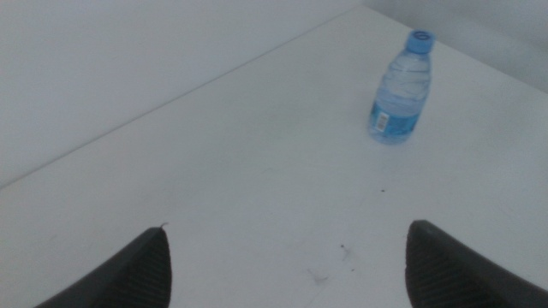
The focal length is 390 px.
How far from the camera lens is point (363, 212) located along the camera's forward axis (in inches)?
19.64

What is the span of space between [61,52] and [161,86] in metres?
0.159

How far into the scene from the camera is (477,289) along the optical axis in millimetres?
81

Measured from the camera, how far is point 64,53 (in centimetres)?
47.9

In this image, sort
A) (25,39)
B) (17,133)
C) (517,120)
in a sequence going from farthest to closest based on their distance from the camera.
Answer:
(517,120) > (17,133) > (25,39)

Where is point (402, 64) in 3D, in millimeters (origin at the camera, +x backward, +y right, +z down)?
(-488, 155, -115)

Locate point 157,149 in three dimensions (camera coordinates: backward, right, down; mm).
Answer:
(-576, -178, -10)

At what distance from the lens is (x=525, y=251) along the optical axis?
1.523 feet

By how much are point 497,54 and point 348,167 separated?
49.8 centimetres

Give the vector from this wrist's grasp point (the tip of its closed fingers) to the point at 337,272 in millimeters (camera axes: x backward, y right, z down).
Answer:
(-327, 65, 105)

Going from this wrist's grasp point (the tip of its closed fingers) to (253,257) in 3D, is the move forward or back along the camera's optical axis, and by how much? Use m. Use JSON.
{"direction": "forward", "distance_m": 0.339}

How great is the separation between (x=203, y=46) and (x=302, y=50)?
213mm

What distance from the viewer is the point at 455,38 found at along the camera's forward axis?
871 millimetres

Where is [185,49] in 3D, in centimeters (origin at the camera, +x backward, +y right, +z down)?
(-59.8, -14.3, -16.5)

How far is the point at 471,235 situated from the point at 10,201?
59.3cm

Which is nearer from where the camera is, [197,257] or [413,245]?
[413,245]

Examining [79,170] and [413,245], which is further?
[79,170]

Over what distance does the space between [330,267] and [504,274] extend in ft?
1.247

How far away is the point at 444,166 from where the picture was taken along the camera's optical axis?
0.551 meters

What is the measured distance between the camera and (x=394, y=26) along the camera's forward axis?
80.5 cm

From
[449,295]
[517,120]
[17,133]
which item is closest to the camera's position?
[449,295]

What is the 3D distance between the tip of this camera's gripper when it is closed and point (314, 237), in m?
0.366

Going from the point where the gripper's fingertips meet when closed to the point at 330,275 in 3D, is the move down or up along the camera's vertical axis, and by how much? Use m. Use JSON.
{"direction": "down", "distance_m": 0.108}

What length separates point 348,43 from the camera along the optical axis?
30.13 inches

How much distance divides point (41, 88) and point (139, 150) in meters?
0.147

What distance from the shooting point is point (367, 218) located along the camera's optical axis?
19.41 inches

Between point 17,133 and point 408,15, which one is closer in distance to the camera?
point 17,133
